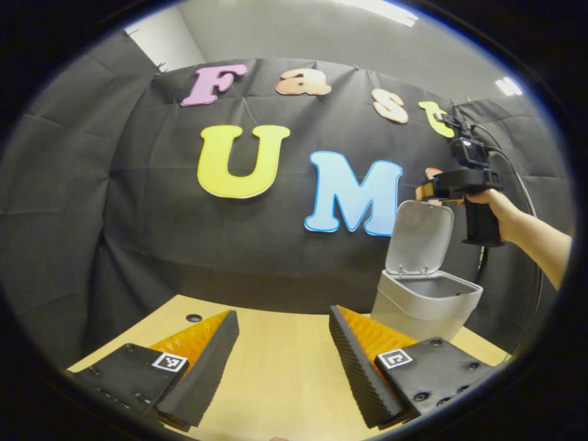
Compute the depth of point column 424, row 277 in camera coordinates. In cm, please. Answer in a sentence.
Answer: It's roughly 45.0 cm from the lens.
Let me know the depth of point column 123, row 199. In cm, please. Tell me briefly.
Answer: 63.6 cm, roughly.
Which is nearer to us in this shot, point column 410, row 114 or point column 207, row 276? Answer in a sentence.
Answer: Point column 207, row 276 is closer.
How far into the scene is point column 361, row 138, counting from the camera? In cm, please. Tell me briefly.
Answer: Roughly 77.7 cm.
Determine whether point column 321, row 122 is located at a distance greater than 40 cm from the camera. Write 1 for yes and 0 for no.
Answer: 1
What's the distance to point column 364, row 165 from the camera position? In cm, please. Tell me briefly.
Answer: 77.6 cm, roughly.
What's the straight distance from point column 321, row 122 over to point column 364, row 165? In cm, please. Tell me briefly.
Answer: Somewhere around 28.3 cm.
